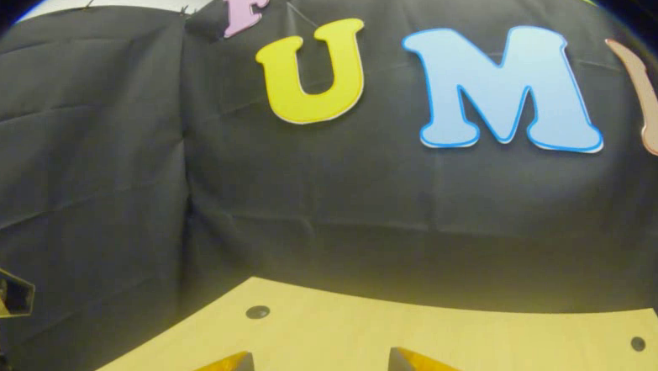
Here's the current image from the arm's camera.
<question>distance camera point (304, 103)</question>
<answer>0.670 m.</answer>
<question>quick check: point (409, 287) or point (381, 338) closer to cam?</question>
<answer>Point (381, 338).</answer>
<question>Give the depth of point (459, 131) relative to the camera.</question>
<answer>0.475 m.</answer>
